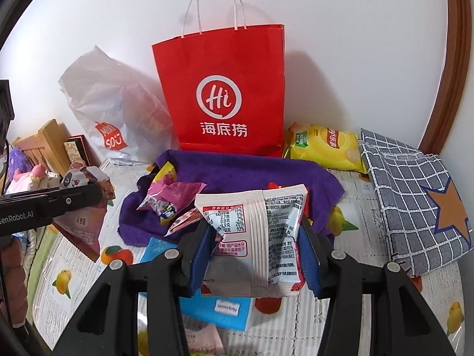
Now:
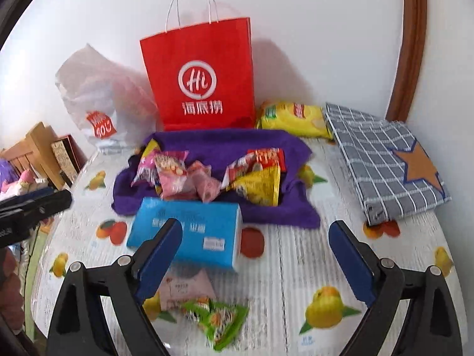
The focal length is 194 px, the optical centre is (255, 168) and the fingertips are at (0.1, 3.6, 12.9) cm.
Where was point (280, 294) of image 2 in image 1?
[291, 350]
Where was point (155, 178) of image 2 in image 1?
[161, 210]
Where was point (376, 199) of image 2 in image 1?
[406, 255]
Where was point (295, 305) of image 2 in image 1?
out of view
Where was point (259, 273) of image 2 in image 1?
[272, 329]
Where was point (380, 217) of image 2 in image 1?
[407, 274]
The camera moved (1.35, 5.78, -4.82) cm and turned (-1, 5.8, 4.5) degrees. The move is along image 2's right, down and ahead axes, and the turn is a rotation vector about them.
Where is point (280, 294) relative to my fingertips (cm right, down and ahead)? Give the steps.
In image 1: (291, 350)
Lens distortion: too large to triangulate
Depth by eye ≈ 21.4 cm
Right of the camera ≈ 3.3 cm
Down from the camera ≈ 16.5 cm
From the fingertips = (right, down, depth) − fingertips = (3.3, 16.5, 21.4) − (0.1, 3.6, 12.9) = (3.2, 12.9, 8.5) cm
If I closed now, would that point be between the fingertips? no
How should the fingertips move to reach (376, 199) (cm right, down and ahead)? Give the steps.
In image 1: (406, 255)
Lens distortion: too large to triangulate
Depth by eye ≈ 27.9 cm
Right of the camera ≈ 20.4 cm
Down from the camera ≈ 5.3 cm
From the fingertips = (right, down, depth) − fingertips = (20.4, 5.3, 27.9) − (0.1, 3.6, 12.9) = (20.3, 1.7, 15.0) cm
If I closed now, would that point be between the fingertips? no
